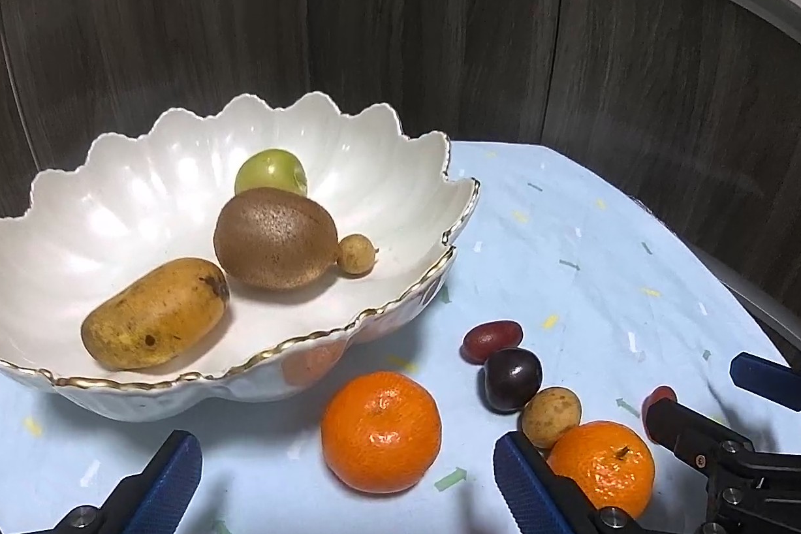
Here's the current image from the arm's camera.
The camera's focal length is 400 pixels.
Q: Should I advise someone starting from the mango to search to the right in the image for the dark plum?
A: yes
Q: In a mirrored copy of the camera image, which side of the tan round fruit located at x=551, y=417 would the mango appear on: right or left?
A: right
Q: Suppose you trimmed away the right half of the picture. Would most of the kiwi remain?
A: yes
Q: Suppose you stand behind the camera facing the same way. Which shoulder, right or left, is the white scalloped bowl located at x=44, y=221 farther from?
A: right
Q: If you covered the left half of this photo with your hand, would most of the kiwi still be visible?
A: no
Q: When adding a border on one side to centre the tan round fruit located at x=551, y=417, which side gets the border, right or left?
A: right
